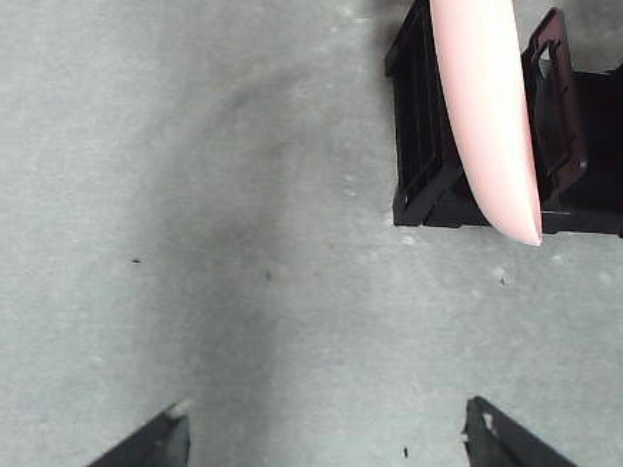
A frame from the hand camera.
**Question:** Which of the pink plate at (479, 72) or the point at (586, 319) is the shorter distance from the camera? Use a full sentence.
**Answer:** Weighing the pink plate at (479, 72) against the point at (586, 319) for camera distance, the nearer is the pink plate at (479, 72).

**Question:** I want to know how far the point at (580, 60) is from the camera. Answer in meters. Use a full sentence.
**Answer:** From the lens, the point at (580, 60) is about 0.472 m away.

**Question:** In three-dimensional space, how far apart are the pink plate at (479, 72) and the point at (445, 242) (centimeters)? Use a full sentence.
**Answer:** The real-world distance between the pink plate at (479, 72) and the point at (445, 242) is approximately 14.3 cm.

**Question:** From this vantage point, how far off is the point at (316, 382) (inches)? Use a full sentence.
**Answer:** From the viewpoint of this photo, the point at (316, 382) is 13.9 in away.

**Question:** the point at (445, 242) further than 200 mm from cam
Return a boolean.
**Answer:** true

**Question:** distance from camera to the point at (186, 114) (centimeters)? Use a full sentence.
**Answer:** In camera coordinates, the point at (186, 114) has a depth of 39.6 cm.

